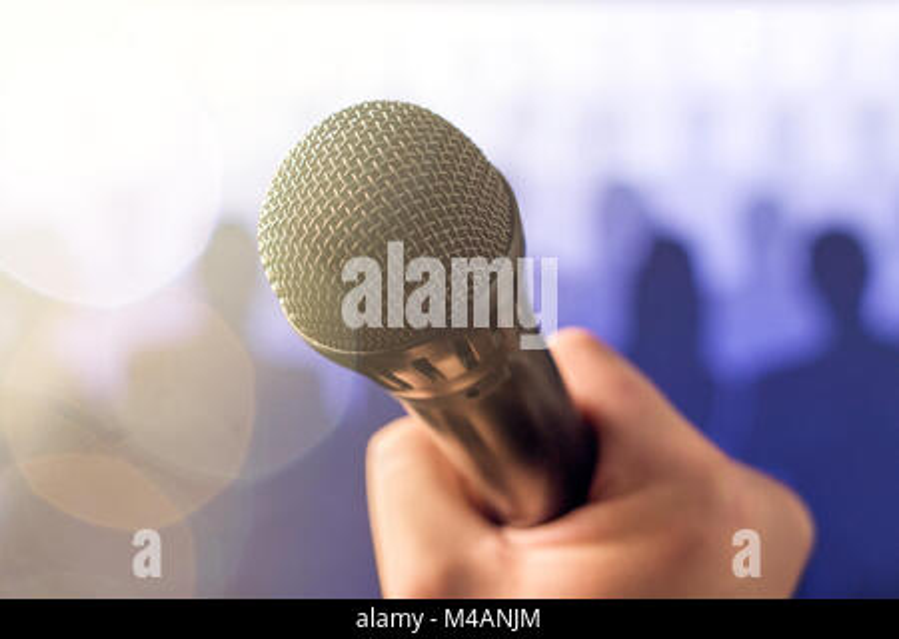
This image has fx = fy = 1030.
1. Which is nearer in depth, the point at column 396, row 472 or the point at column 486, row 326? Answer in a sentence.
The point at column 486, row 326 is nearer the lens.
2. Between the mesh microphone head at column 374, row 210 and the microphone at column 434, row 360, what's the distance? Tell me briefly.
Looks like 3.5 centimetres.
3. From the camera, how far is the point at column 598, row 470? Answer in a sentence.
It's about 27.4 centimetres away.
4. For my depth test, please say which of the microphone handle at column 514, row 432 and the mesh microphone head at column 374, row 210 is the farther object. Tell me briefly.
Looks like the microphone handle.
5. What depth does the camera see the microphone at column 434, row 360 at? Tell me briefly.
Looks like 21.5 centimetres.
